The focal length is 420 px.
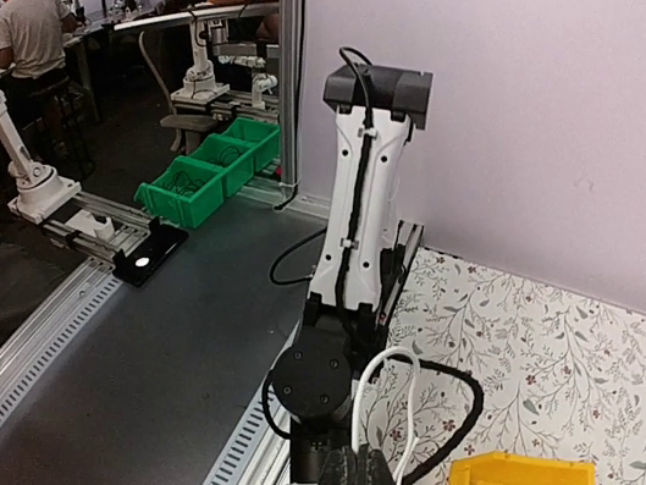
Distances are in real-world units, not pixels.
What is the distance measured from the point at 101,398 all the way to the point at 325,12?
0.723 metres

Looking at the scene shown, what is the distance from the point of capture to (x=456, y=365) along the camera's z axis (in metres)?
0.596

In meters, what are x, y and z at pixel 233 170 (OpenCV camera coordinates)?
(-0.191, -0.154, 0.872)

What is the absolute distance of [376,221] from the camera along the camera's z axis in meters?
0.349

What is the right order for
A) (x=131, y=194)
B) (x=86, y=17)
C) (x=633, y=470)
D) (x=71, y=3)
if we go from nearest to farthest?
(x=633, y=470) → (x=131, y=194) → (x=71, y=3) → (x=86, y=17)

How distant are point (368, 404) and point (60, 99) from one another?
10.322ft

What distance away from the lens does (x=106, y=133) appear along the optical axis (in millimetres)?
2986

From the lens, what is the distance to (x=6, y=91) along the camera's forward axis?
1.953m

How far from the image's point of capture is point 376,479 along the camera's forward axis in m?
0.074

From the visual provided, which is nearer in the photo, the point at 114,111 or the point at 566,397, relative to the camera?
the point at 566,397

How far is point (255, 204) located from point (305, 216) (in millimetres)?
117

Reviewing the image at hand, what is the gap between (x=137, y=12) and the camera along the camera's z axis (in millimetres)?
2938

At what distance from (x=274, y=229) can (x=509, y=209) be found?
466 millimetres

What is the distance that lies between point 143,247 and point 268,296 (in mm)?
280

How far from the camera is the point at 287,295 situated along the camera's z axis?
699mm

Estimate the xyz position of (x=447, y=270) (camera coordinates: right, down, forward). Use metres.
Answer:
(0.233, 0.052, 0.755)

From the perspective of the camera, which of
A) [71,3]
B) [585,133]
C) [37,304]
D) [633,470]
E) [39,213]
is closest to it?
[633,470]

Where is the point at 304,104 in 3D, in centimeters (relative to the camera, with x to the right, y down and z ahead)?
(-3.8, -26.8, 78.1)

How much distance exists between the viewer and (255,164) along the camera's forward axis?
964 mm

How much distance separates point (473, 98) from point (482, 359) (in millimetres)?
434

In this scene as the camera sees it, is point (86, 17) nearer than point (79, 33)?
No

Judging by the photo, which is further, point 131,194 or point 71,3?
point 71,3

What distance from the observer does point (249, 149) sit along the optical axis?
3.044ft
